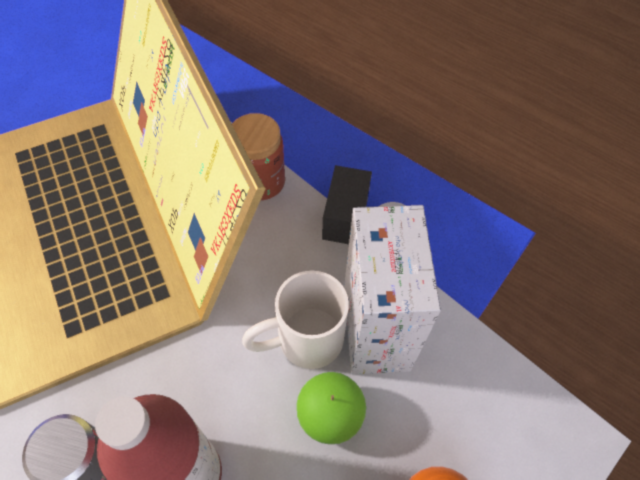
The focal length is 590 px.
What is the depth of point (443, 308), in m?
0.64
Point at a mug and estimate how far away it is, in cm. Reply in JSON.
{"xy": [307, 315], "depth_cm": 63.2}
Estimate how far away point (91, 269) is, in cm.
64.6
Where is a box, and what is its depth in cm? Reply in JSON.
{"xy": [389, 288], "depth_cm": 47.5}
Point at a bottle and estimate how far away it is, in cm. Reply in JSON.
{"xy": [153, 441], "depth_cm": 38.7}
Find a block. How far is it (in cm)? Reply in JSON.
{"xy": [343, 201], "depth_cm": 65.1}
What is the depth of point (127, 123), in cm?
72.6
